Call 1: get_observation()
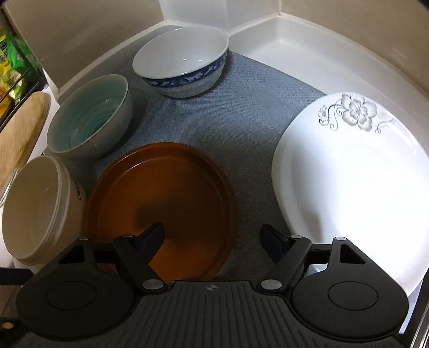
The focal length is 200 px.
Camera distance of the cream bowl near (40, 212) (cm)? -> 18.3 cm
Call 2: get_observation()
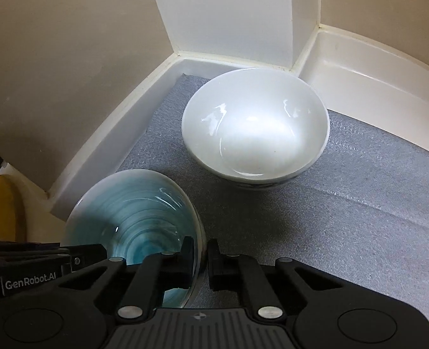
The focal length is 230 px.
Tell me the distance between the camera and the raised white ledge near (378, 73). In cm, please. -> 25.7 cm
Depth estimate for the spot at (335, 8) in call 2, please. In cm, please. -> 23.2 cm
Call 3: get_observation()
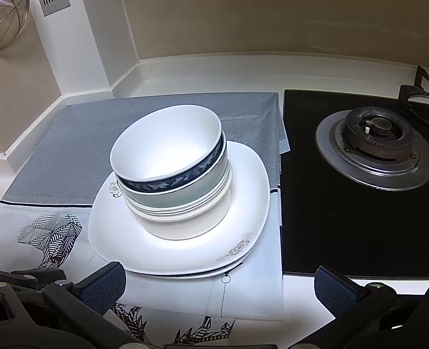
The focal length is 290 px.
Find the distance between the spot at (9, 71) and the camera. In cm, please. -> 46.3 cm
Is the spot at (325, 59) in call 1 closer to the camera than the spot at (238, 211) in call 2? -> no
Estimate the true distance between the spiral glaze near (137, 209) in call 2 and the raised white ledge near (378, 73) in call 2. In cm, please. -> 35.0 cm
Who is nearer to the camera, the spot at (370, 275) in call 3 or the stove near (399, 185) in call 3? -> the spot at (370, 275) in call 3
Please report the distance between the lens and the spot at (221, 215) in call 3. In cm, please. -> 31.4 cm
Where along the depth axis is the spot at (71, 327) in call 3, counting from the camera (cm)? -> 6.5 cm
